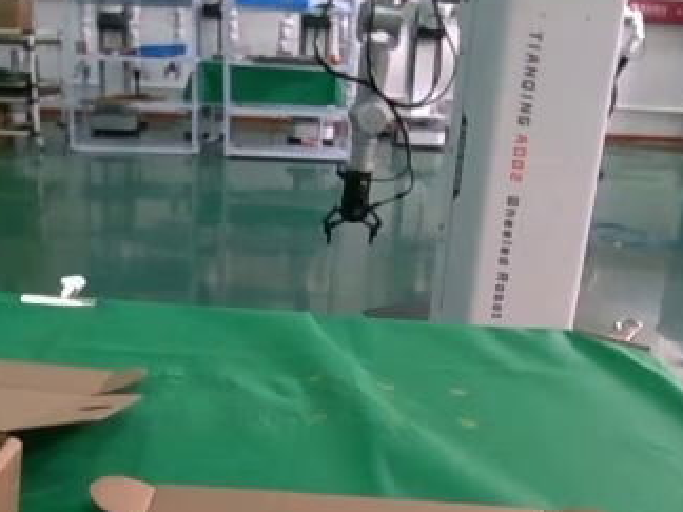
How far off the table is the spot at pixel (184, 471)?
It's 0.0 inches up.
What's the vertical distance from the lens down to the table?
The camera is at 10.5 inches.
